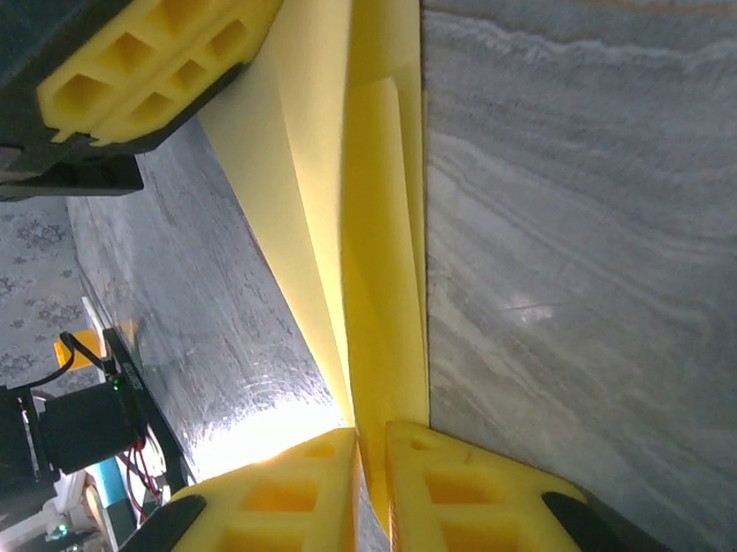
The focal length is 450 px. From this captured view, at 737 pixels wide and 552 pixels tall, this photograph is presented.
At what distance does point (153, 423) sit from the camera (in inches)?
13.14

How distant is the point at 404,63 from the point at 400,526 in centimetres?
7.0

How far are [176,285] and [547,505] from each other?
20.0cm

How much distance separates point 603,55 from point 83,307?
71.4 centimetres

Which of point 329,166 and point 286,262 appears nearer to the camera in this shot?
point 329,166

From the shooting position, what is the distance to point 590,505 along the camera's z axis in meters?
0.064

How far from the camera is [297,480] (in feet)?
0.232

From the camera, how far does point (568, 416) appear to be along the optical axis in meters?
0.065

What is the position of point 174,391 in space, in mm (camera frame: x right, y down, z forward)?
(-122, 72, 279)

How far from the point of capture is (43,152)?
0.286ft

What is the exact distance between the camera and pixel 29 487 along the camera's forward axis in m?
0.313

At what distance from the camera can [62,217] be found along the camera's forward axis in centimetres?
57.4

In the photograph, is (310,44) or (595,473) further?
(310,44)

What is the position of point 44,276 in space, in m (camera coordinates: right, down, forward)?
(-0.430, 0.000, 0.587)

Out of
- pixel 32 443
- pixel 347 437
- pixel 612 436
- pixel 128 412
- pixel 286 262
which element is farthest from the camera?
pixel 128 412

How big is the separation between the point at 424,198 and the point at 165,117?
6.8 centimetres

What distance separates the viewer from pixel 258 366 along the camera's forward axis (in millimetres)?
157

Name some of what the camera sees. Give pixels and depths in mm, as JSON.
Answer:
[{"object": "folded layers", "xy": [374, 230], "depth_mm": 87}]
